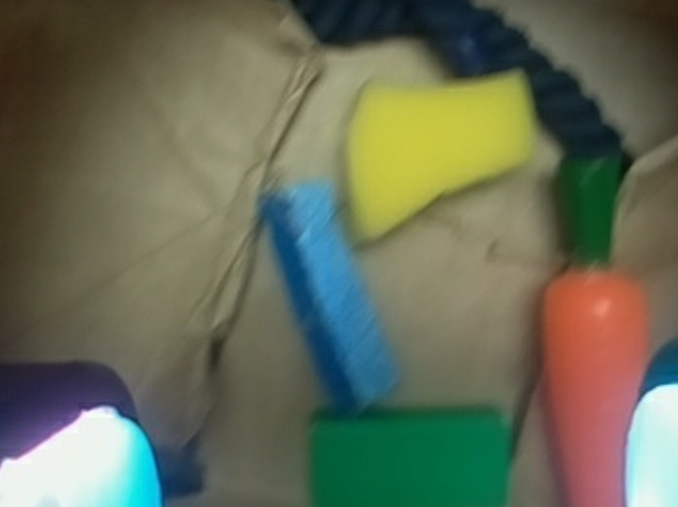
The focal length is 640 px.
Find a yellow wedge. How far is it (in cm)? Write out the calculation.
Position in the image: (438, 146)
Opposite edges: (344, 164), (534, 149)
Apparent size = √((534 - 344)² + (164 - 149)²) = 191 px
Actual size ≈ 5.3 cm
Distance from the camera = focal length · actual size / apparent size = 640 · 5.3 / 191 = 17.8 cm
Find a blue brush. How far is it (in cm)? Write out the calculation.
Position in the image: (333, 296)
Opposite edges: (290, 187), (369, 407)
Apparent size = √((369 - 290)² + (407 - 187)²) = 234 px
Actual size ≈ 6.6 cm
Distance from the camera = focal length · actual size / apparent size = 640 · 6.6 / 234 = 18.1 cm
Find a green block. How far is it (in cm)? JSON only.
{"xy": [408, 463], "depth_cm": 19.2}
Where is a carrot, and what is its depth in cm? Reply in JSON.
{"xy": [593, 405], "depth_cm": 17.8}
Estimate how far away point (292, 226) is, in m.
0.176
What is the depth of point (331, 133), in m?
0.205
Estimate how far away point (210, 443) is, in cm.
20.2
